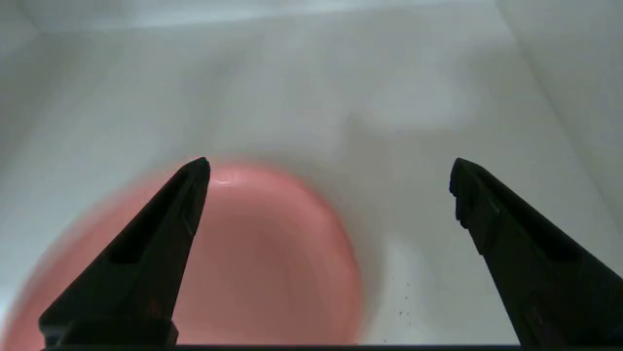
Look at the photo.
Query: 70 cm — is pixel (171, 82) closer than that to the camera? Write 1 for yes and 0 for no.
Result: 1
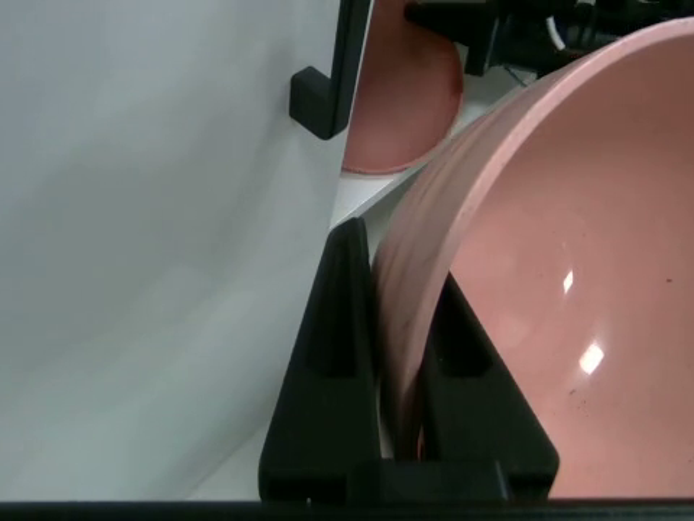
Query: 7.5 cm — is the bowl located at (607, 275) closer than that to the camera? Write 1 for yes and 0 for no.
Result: 0
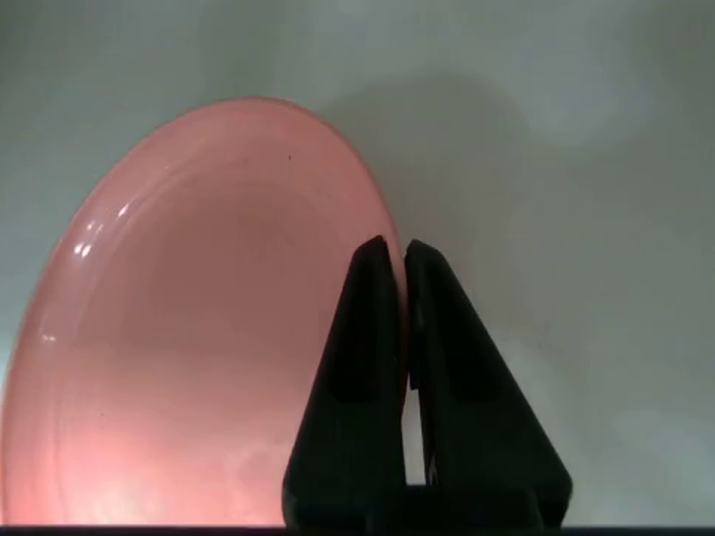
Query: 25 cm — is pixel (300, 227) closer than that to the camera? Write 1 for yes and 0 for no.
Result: 1
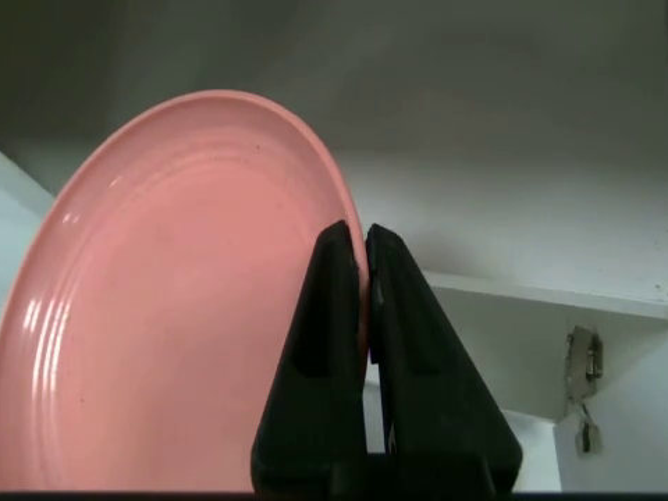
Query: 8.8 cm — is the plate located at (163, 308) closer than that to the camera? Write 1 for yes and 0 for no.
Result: 0
